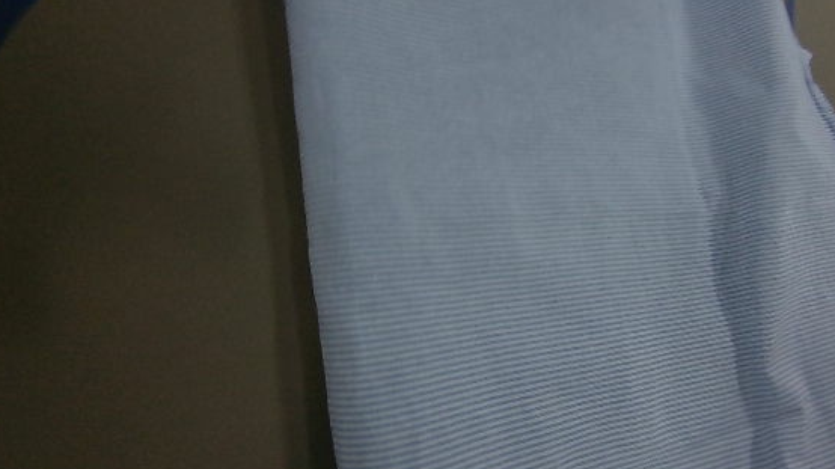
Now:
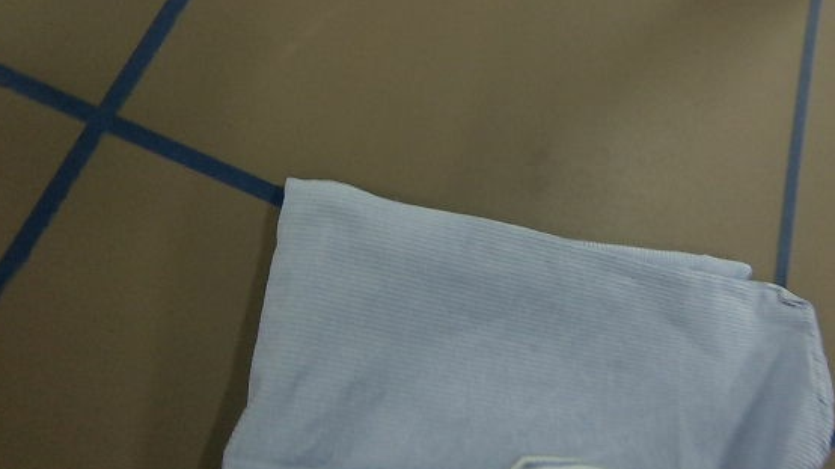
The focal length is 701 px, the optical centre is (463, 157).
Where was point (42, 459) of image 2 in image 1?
[86, 268]
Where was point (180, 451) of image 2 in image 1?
[258, 262]
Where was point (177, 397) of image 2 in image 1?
[248, 198]
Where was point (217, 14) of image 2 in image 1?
out of view
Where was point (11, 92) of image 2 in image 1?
out of view
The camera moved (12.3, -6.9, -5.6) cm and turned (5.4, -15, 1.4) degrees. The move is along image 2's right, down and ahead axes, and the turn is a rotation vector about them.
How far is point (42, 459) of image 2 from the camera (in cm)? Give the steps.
In image 1: (86, 268)
Lens distortion: small
Corrected for the turn = (86, 268) rotated by (-5.4, 15, -1.4) degrees = (296, 330)
Disparity in x = 296 - 42 = 254 px
Pixels from centre = 296 - 463 = -167 px
Depth = (focal length * move right - pixels from centre * move ahead) / disparity = (701 * 12.3 - (-167) * (-5.6)) / 254 = (8622.3 - 935.2) / 254 = 7687.1 / 254 = 30.3 cm
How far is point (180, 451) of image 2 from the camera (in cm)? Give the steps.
In image 1: (258, 262)
Lens distortion: small
Corrected for the turn = (258, 262) rotated by (-5.4, 15, -1.4) degrees = (449, 328)
Disparity in x = 449 - 180 = 269 px
Pixels from centre = 449 - 463 = -14 px
Depth = (focal length * move right - pixels from centre * move ahead) / disparity = (701 * 12.3 - (-14) * (-5.6)) / 269 = (8622.3 - 78.4) / 269 = 8543.9 / 269 = 31.8 cm
